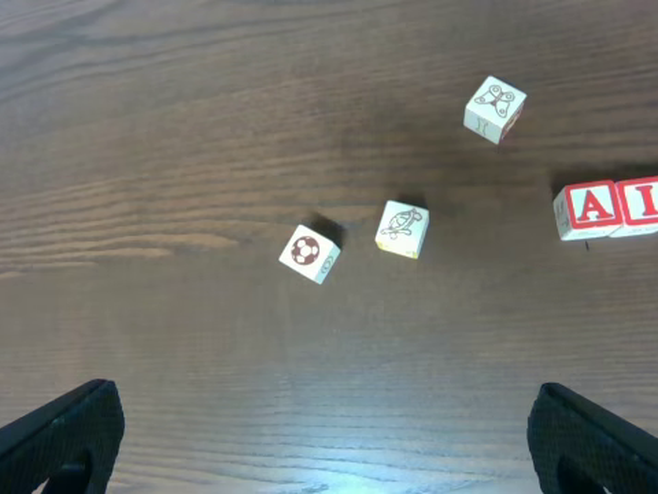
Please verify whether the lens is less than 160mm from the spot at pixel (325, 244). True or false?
False
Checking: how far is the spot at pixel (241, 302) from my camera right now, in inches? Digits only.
13.9
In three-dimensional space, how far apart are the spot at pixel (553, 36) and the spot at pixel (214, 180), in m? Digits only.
0.293
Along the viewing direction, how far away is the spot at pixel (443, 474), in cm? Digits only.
29.4
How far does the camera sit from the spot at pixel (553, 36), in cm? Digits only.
34.2
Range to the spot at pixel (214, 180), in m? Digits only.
0.382
